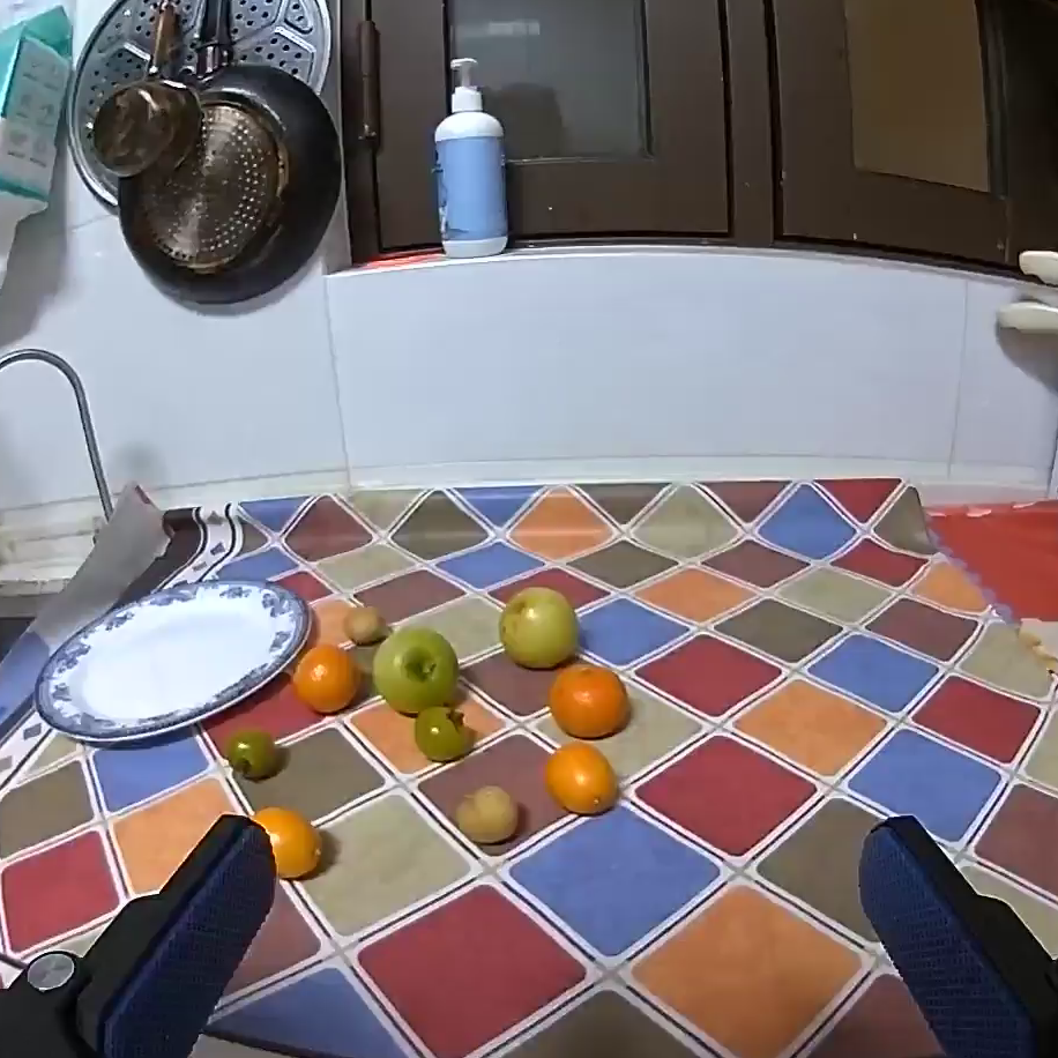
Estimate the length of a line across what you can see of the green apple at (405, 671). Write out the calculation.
Physical span ≈ 4.8 cm
Opposite edges: (372, 671), (456, 671)
Span in the image = 456 − 372 = 84 px
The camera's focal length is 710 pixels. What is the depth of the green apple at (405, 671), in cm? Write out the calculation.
Distance from the camera = focal length × physical span / span in the image = 710 × 4.8 / 84 = 40.6 cm
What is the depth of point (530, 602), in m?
0.428
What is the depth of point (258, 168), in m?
0.468
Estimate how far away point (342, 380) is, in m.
0.605
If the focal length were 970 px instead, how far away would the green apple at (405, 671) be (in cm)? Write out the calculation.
Distance from the camera = focal length × physical span / span in the image = 970 × 4.8 / 84 = 55.4 cm
